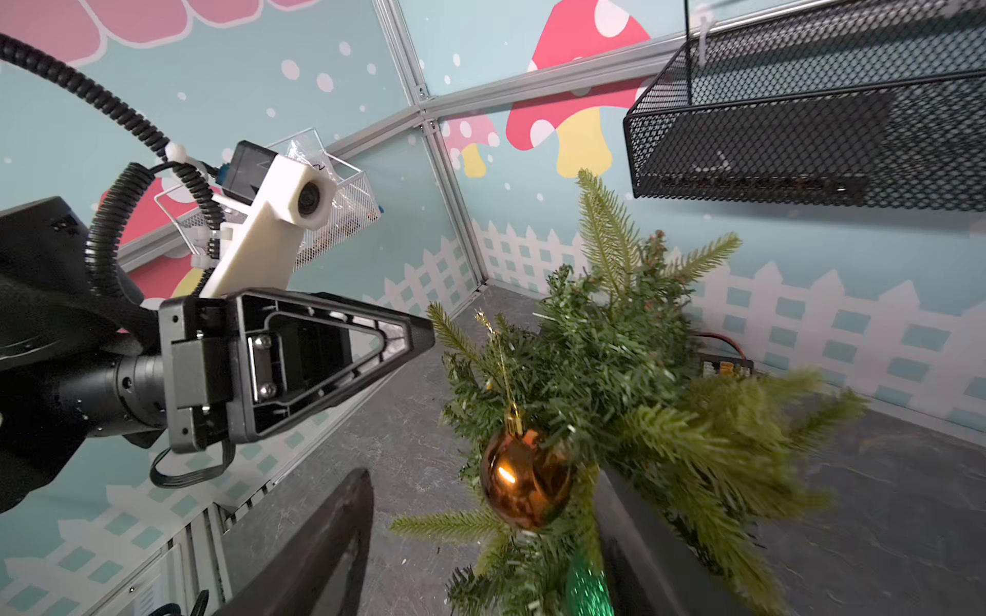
1. How far does the hand need to go straight ahead to be even with the copper ball in centimetres? Just the number.
4.9
2. Is the copper ball to your left, gripper-wise? (yes/no)
No.
